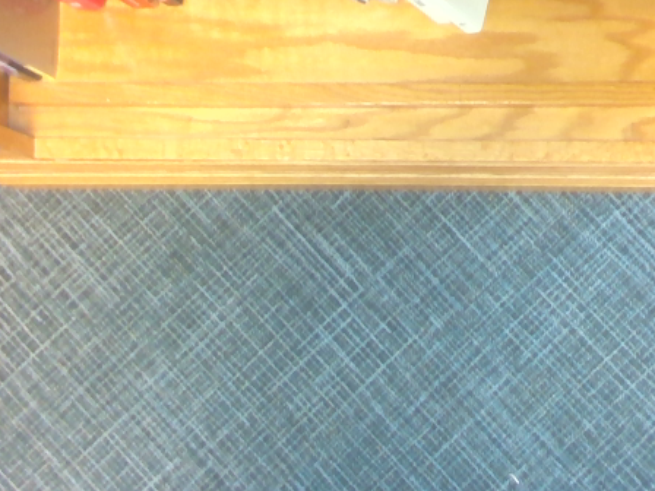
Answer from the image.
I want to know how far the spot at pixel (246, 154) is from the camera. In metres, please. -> 0.446 m from the camera.
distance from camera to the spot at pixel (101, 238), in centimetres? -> 47.4 cm from the camera.
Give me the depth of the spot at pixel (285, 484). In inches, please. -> Approximately 18.4 in.
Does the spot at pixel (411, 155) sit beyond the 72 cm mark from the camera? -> no
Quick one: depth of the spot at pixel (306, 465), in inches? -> Approximately 18.4 in.
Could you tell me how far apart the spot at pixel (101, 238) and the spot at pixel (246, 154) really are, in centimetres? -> That's roughly 9.3 cm.
